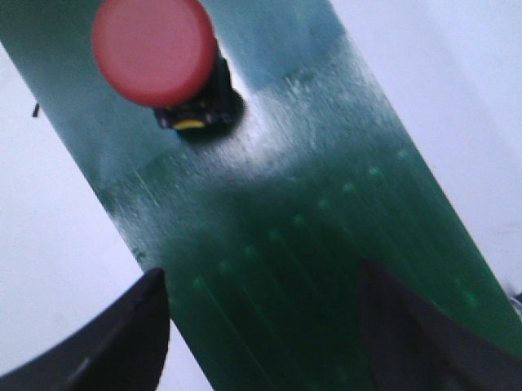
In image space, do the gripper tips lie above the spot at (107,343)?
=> yes
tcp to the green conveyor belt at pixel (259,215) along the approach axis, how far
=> 7.9 centimeters
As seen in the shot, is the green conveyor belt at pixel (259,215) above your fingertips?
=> yes
